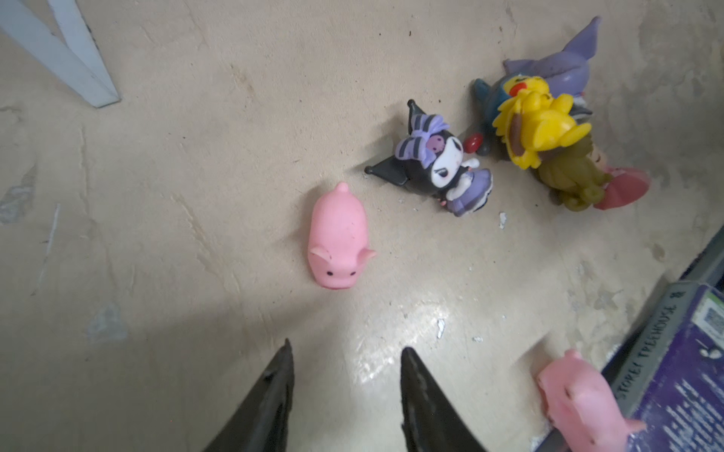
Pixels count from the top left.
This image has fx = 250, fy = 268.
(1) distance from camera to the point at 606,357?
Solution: About 16.5 cm.
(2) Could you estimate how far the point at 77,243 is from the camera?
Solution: About 12.1 cm.
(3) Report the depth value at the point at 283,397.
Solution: About 8.1 cm.
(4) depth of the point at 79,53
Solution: About 13.5 cm.
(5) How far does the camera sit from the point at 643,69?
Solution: About 23.3 cm.
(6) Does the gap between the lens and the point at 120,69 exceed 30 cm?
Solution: No.
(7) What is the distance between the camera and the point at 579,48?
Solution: About 16.4 cm.
